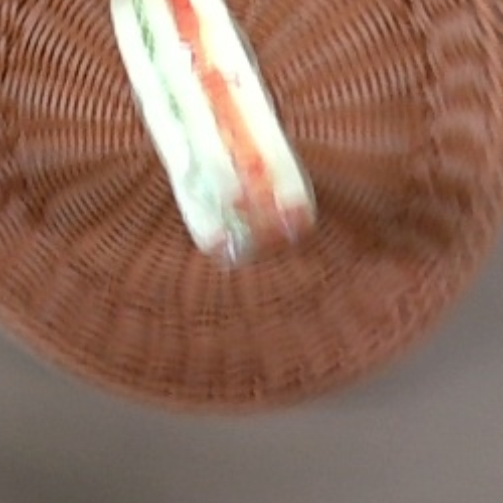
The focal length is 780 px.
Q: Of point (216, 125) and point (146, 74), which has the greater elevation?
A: Point (216, 125).
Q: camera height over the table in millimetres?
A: Roughly 429 mm.
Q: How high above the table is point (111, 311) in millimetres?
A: Roughly 21 mm.
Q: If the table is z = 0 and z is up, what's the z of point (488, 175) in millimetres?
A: Roughly 48 mm.
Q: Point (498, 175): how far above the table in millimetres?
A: Roughly 51 mm.
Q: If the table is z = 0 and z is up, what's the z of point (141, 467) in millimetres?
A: Roughly 0 mm.
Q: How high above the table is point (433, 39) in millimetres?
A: Roughly 17 mm.
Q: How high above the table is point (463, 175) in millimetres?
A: Roughly 36 mm.
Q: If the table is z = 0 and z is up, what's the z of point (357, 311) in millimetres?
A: Roughly 30 mm.
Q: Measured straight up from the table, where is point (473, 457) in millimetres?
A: Roughly 0 mm.
